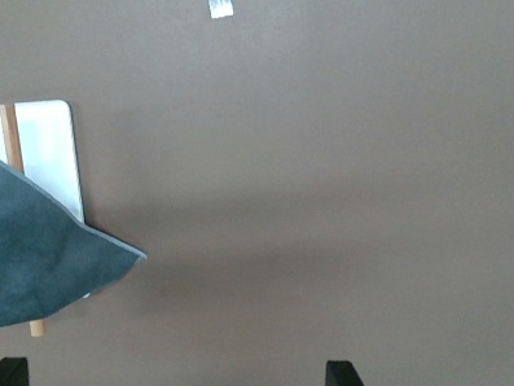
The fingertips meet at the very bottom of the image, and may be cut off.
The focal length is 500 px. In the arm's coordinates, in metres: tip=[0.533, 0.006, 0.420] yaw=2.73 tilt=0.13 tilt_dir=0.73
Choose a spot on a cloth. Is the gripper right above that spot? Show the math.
Cloth: at (20, 253)
Going straight down, the gripper lands at: (223, 155)
Offset right in the picture ~ -0.200 m
Offset up in the picture ~ -0.076 m
Picture right, in the arm's axes = (cos(yaw), sin(yaw)) = (cos(2.73), sin(2.73)) = (-0.916, 0.400)
Picture up, in the arm's axes = (-sin(yaw), cos(yaw)) = (-0.400, -0.916)
Move = offset right * picture right + offset up * picture up = -0.200 * (-0.916, 0.400) + (-0.076) * (-0.400, -0.916) = (0.214, -0.010) m
Target = tip + move = (0.533, 0.006) + (0.214, -0.010) = (0.747, -0.004) m
Distance to move = sqrt(0.214**2 + (-0.010)**2) = 0.214 m
Lined up (within 0.02 m)? 0.214 >= 0.02, so no
